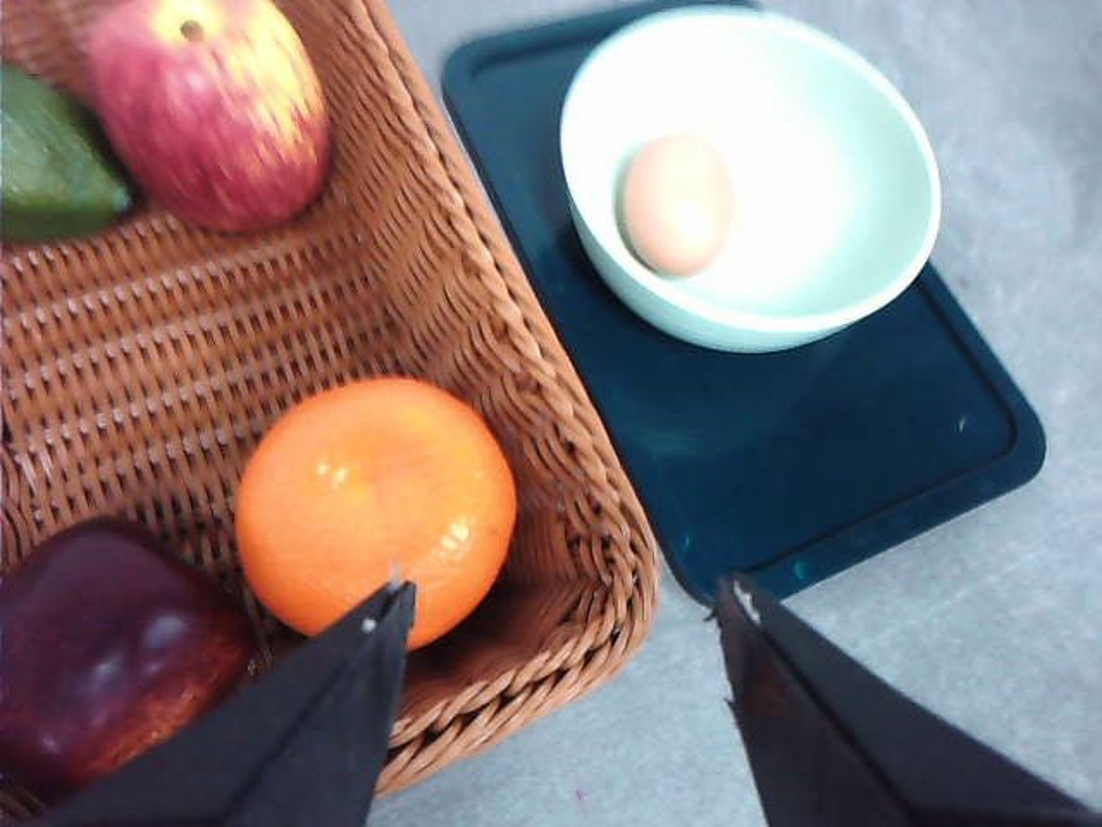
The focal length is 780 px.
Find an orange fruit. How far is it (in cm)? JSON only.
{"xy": [381, 474], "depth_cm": 20.5}
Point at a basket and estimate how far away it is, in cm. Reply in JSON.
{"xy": [162, 336], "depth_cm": 27.4}
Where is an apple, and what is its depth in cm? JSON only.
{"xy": [209, 95], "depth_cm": 23.6}
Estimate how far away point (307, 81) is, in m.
0.258
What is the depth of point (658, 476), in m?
0.289
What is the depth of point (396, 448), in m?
0.208
